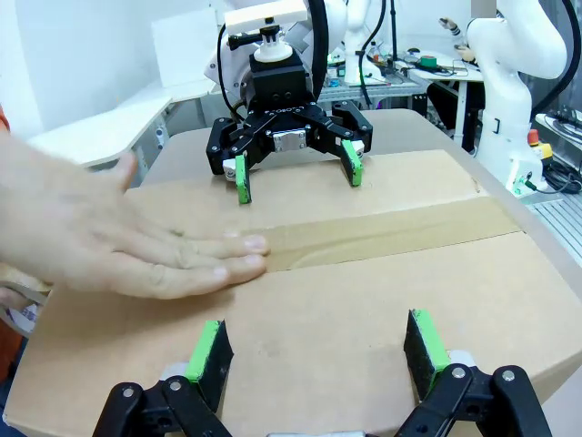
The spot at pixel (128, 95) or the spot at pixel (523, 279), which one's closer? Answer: the spot at pixel (523, 279)
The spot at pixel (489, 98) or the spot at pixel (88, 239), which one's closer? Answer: the spot at pixel (88, 239)
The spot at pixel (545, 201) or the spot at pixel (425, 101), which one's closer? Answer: the spot at pixel (545, 201)
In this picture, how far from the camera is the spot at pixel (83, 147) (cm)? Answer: 79.5 cm
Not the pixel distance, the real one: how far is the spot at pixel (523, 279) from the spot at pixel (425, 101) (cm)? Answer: 171.5 cm
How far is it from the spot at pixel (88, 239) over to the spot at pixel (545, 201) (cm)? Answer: 82.3 cm
